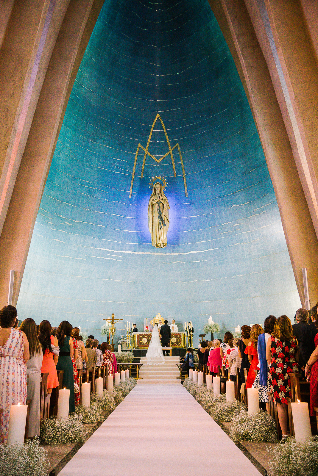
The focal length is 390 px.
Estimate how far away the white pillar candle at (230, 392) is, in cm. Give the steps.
Opposite edges: (230, 381), (230, 401)
Actual size ≈ 30.3 cm
Size in the image = 401 − 381 = 20 px
Distance = focal length × actual size / size in the image = 390 × 30.3 / 20 = 590.9 cm
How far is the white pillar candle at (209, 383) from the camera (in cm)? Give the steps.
Opposite edges: (209, 374), (209, 389)
Actual size ≈ 30.2 cm
Size in the image = 389 − 374 = 15 px
Distance = focal length × actual size / size in the image = 390 × 30.2 / 15 = 785.2 cm
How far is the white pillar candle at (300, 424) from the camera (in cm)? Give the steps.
Opposite edges: (299, 402), (303, 442)
Actual size ≈ 31.7 cm
Size in the image = √((303 − 299)² + (442 − 402)²) = 40 px
Distance = focal length × actual size / size in the image = 390 × 31.7 / 40 = 309.1 cm
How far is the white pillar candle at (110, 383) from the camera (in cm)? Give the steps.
Opposite edges: (110, 375), (110, 391)
Actual size ≈ 33.3 cm
Size in the image = 391 − 375 = 16 px
Distance = focal length × actual size / size in the image = 390 × 33.3 / 16 = 811.7 cm
